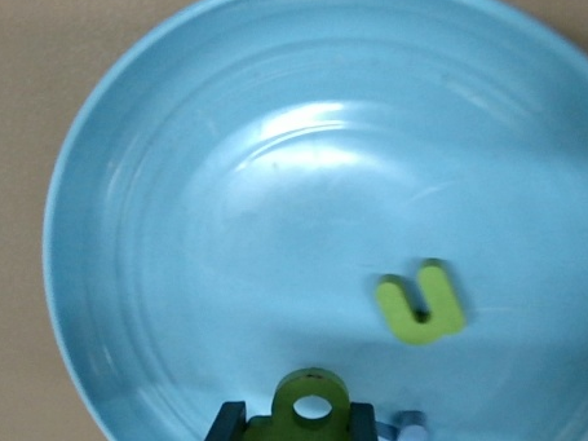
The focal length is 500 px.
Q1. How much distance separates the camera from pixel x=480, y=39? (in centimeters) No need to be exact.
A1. The camera is 12 cm from pixel x=480, y=39.

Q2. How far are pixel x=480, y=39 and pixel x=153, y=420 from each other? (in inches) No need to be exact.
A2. My estimate is 7 in.

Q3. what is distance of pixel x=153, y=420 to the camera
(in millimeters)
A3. 193 mm, roughly.

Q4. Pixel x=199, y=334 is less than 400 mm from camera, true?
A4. yes

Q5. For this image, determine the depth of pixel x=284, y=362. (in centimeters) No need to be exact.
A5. Close to 18 cm.

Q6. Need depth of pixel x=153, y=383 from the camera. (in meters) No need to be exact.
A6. It's about 0.19 m away.

